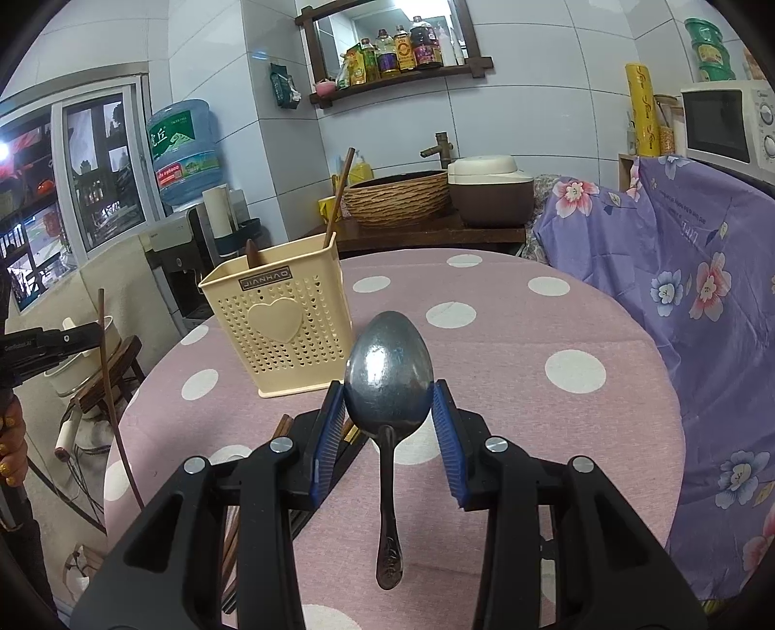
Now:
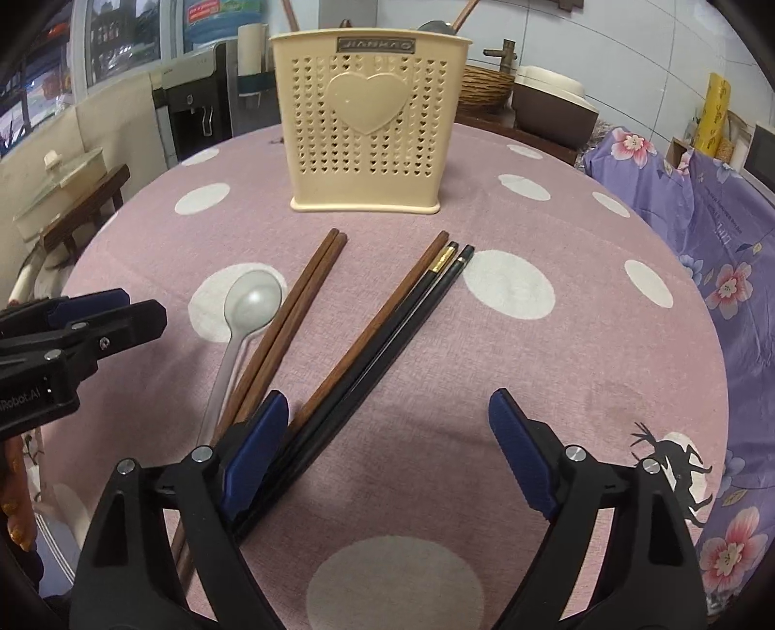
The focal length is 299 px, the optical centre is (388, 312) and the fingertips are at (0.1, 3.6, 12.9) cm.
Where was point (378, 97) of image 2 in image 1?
[282, 316]
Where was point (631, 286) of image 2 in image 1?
[548, 388]
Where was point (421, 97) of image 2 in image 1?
[311, 307]
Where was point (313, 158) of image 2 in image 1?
[260, 363]
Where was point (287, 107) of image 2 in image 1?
[229, 333]
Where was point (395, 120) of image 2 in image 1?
[301, 328]
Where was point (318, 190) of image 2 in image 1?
[271, 383]
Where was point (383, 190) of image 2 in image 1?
[314, 375]
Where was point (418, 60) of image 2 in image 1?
[297, 281]
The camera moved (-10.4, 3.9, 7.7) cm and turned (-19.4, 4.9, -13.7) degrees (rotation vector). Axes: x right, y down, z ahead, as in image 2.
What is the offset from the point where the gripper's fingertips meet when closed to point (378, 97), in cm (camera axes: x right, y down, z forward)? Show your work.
Same point in image 1: (282, 316)
Lens distortion: noticeable, but triangulation still works here
Without the rotation = (282, 316) rotated by (19.4, -4.9, 13.7) degrees = (259, 178)
Shift in x = 259 - 378 = -119 px
Pixels from centre = 259 - 388 = -129 px
Depth = (focal length * move right - pixels from centre * move ahead) / shift = (299 * (-10.4) - (-129) * 7.7) / (-119) = (-3109.6 - (-993.3)) / (-119) = -2116.3 / (-119) = 17.8 cm
Right of the camera ≈ -0.8 cm
Down from the camera ≈ -15.9 cm
From the fingertips = (right, down, depth) - fingertips = (-0.8, -15.9, 17.8) - (0.1, 3.6, 12.9) = (-0.9, -19.5, 4.9) cm
Between the fingers? no
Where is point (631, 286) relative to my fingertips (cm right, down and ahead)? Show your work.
Same point in image 1: (548, 388)
Lens distortion: too large to triangulate
Estimated depth ≈ 20.9 cm
Right of the camera ≈ 22.8 cm
Down from the camera ≈ -2.4 cm
From the fingertips = (right, down, depth) - fingertips = (22.8, -2.4, 20.9) - (0.1, 3.6, 12.9) = (22.7, -6.0, 8.0) cm
Between the fingers? no
